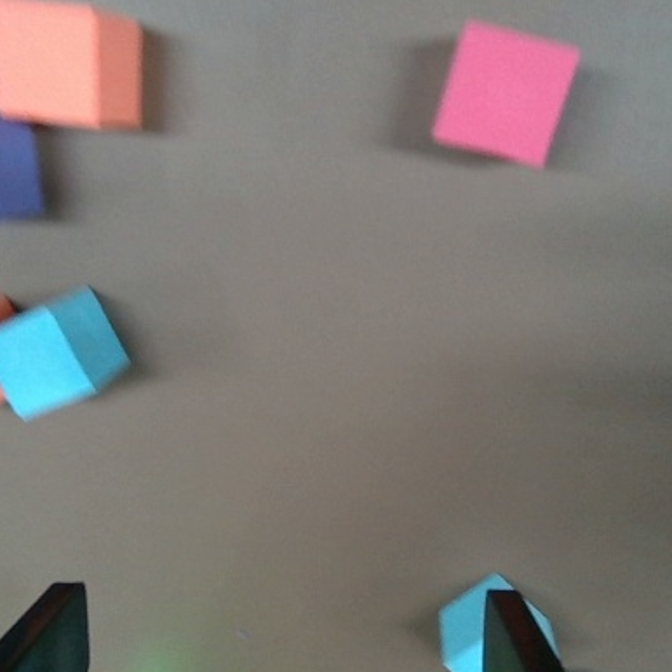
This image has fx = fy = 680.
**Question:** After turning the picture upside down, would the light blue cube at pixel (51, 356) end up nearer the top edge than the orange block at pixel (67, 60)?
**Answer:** yes

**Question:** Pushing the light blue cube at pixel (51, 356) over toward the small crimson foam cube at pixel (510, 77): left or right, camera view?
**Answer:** right

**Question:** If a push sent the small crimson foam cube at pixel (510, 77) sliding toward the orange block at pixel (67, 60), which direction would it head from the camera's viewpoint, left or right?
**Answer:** left

